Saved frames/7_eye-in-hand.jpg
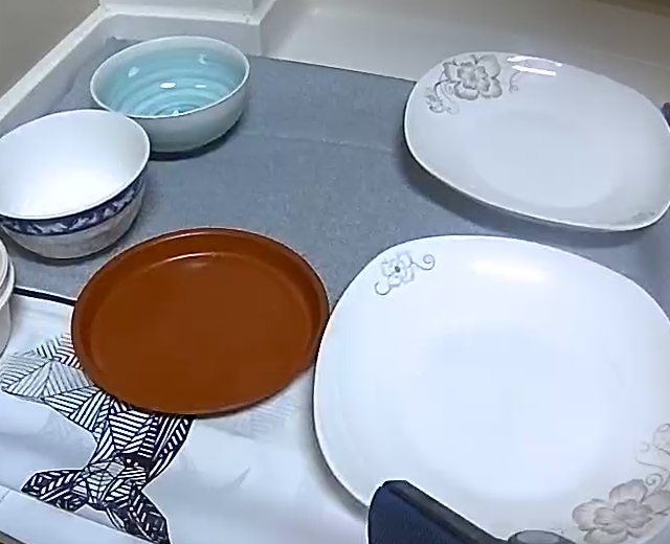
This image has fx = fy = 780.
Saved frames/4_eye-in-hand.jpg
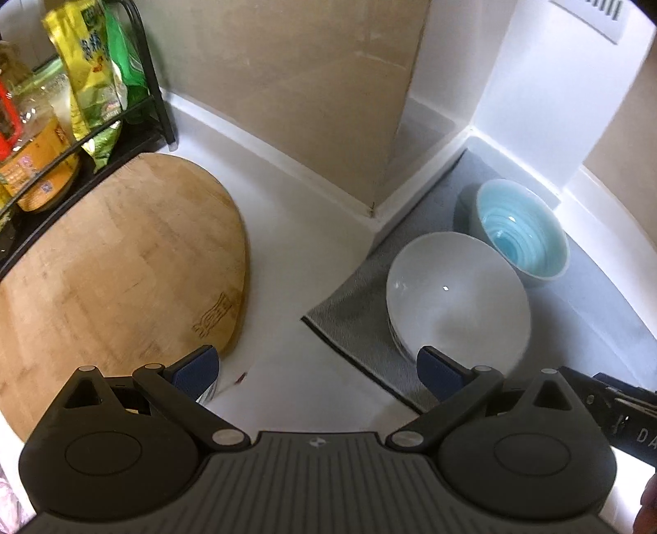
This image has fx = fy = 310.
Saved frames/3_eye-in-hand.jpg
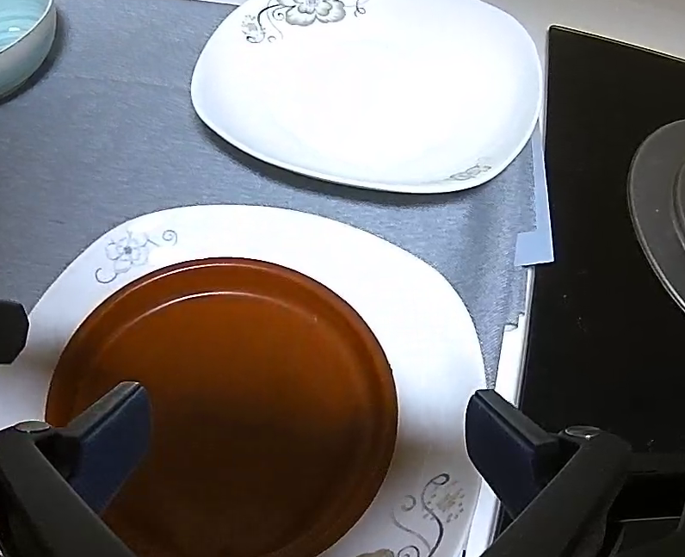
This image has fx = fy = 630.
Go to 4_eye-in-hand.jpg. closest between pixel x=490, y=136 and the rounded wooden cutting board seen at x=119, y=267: the rounded wooden cutting board seen at x=119, y=267
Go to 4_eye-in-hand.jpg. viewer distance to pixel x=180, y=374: 3.8 in
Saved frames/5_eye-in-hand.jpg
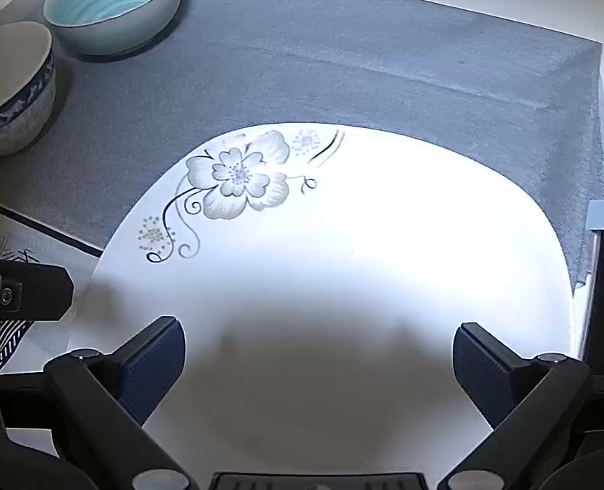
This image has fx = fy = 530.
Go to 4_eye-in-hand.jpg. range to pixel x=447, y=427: 2.4 in
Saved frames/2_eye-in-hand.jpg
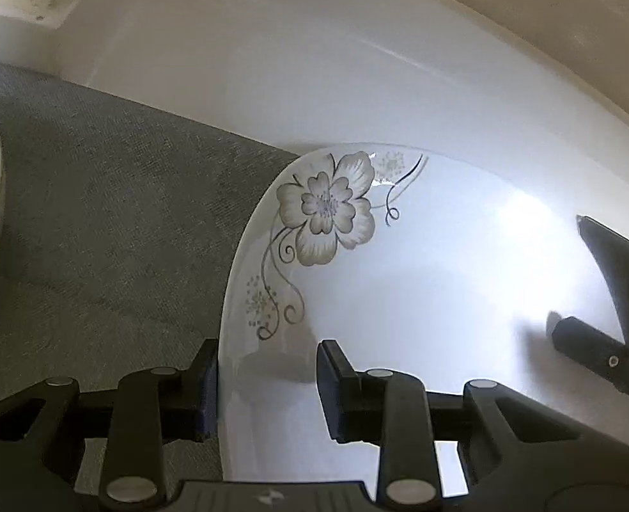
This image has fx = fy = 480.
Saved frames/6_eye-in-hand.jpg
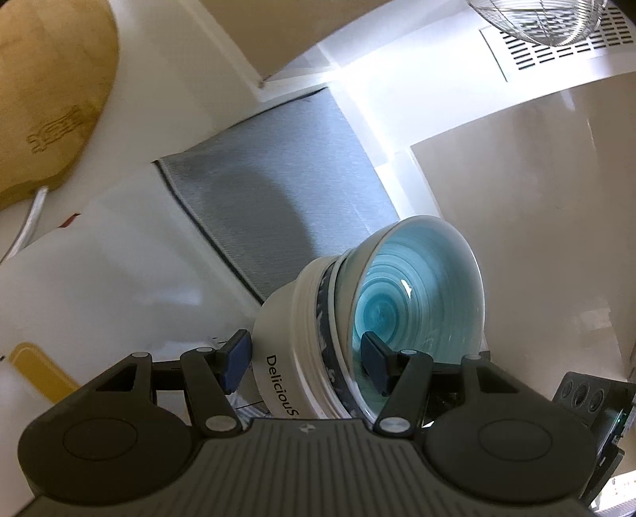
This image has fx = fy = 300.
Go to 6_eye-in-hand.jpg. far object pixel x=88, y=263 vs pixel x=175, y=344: pixel x=175, y=344
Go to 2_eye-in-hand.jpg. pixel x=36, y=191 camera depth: 7.9 in
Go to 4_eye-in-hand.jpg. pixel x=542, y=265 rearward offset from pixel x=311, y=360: 1.7 in
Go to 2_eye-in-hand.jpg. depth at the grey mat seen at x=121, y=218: 8.3 in
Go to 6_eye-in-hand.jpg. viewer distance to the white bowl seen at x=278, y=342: 5.0 in
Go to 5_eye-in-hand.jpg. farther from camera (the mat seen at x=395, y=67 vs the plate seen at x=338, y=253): the mat
